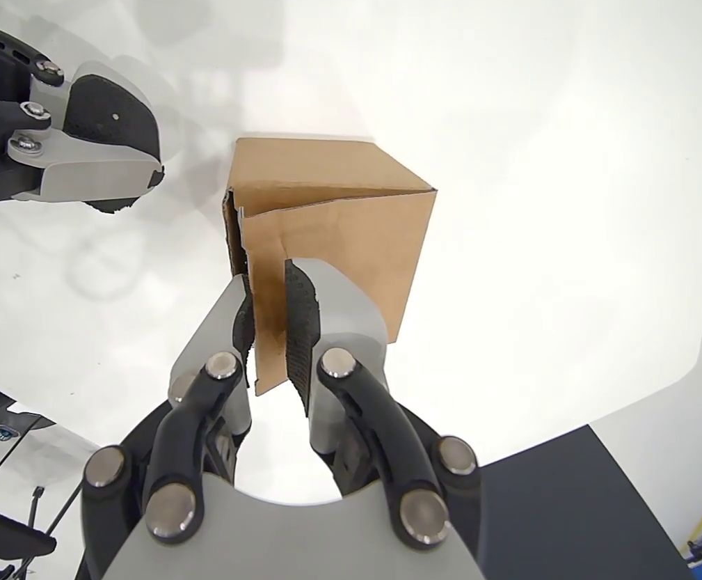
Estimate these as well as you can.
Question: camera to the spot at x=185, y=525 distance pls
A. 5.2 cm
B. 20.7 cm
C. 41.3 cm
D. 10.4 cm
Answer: A

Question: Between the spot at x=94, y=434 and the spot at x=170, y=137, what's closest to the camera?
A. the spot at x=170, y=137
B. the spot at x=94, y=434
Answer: A

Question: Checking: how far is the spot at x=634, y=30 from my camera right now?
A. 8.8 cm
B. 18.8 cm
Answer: B

